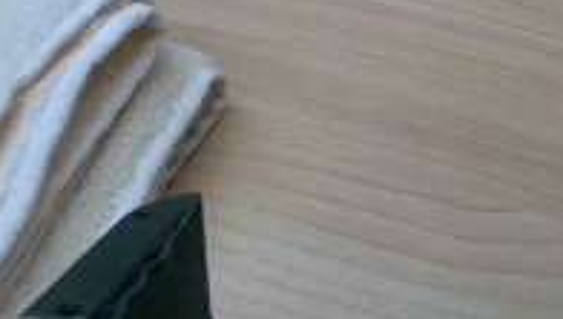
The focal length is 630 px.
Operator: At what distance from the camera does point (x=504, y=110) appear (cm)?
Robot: 18
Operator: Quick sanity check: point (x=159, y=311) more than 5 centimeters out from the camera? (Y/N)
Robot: Y
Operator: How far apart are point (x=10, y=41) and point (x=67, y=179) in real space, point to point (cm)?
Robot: 4
